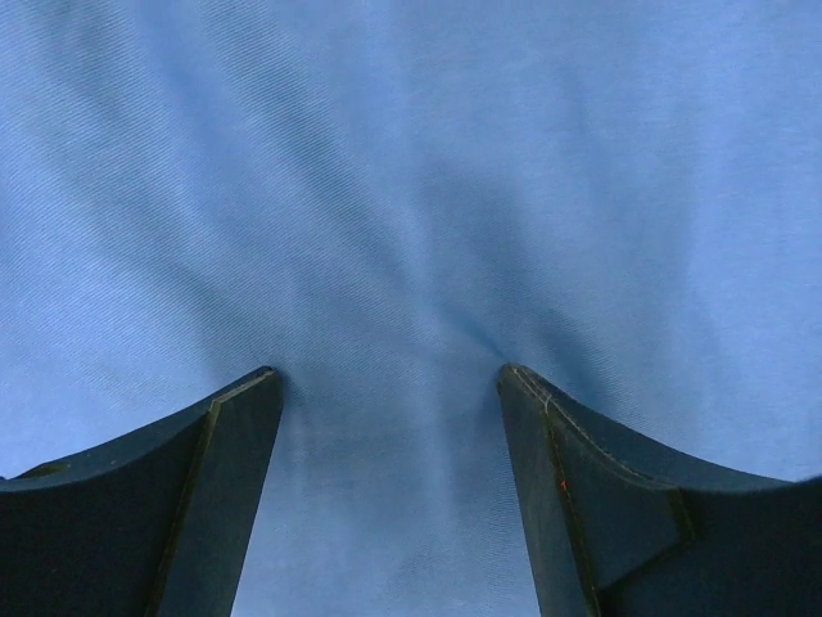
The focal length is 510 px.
Along the approach axis, how far is the cloth located at (x=387, y=199) ahead of the jaws?
A: 1.9 inches B: 1.1 inches C: 0.6 inches D: 0.4 inches
-> B
